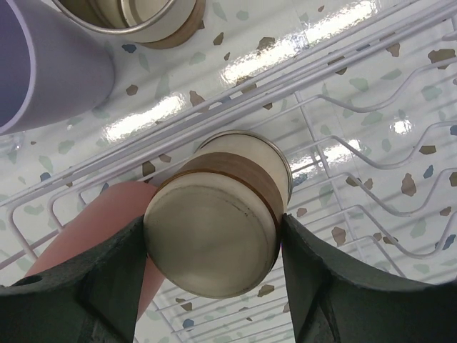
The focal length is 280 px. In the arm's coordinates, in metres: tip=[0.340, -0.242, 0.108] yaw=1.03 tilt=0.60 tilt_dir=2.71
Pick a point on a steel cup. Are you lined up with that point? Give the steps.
Steel cup: pixel (214, 221)
Going straight down, the gripper lands at: (217, 219)
Gap right in the picture ≈ 0.003 m
Gap up in the picture ≈ 0.011 m
Picture right, in the arm's axes = (cos(yaw), sin(yaw)) = (cos(1.03), sin(1.03)) = (0.515, 0.857)
Picture up, in the arm's axes = (-sin(yaw), cos(yaw)) = (-0.857, 0.515)
Move = gap right * picture right + gap up * picture up = 0.003 * (0.515, 0.857) + 0.011 * (-0.857, 0.515) = (-0.008, 0.008) m
New position = tip + move = (0.340, -0.242) + (-0.008, 0.008) = (0.332, -0.234) m
Length of the move = sqrt((-0.008)^2 + 0.008^2) = 0.011 m
Lined up (within 0.02 m)? 0.011 < 0.02, so yes
